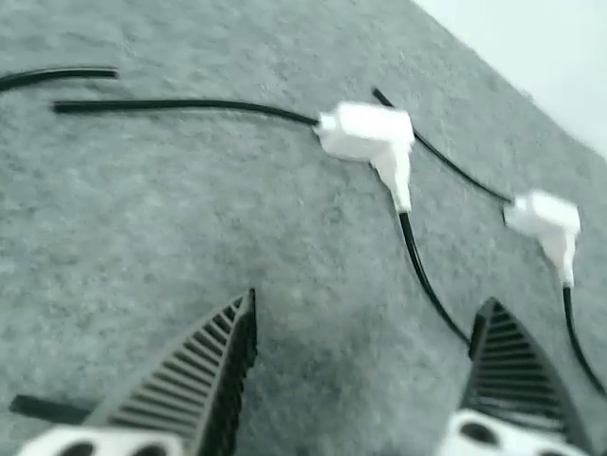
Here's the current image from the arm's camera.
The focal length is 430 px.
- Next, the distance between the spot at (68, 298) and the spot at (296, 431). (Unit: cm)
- around 9.7 cm
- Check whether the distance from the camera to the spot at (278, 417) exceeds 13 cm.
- yes
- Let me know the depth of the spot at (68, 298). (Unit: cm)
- around 14.7 cm
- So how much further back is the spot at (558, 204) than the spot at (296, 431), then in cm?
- around 10.7 cm
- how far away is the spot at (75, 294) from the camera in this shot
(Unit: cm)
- around 14.9 cm
